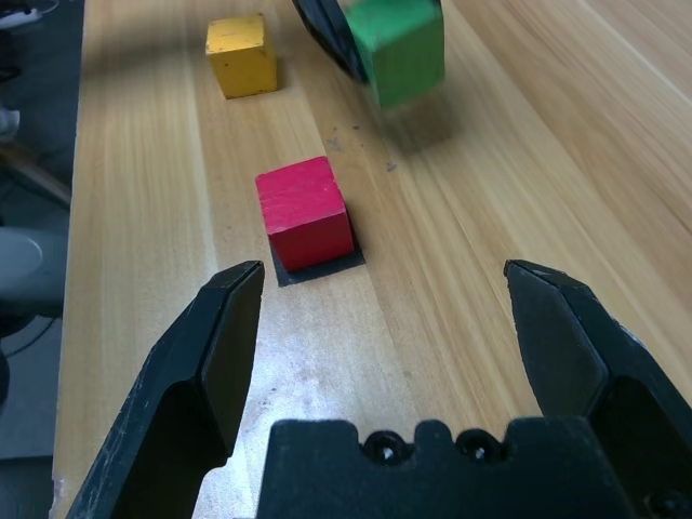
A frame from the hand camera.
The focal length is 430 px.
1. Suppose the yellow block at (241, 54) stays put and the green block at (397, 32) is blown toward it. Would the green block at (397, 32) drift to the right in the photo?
No
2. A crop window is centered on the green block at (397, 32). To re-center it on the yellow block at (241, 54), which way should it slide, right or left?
Left
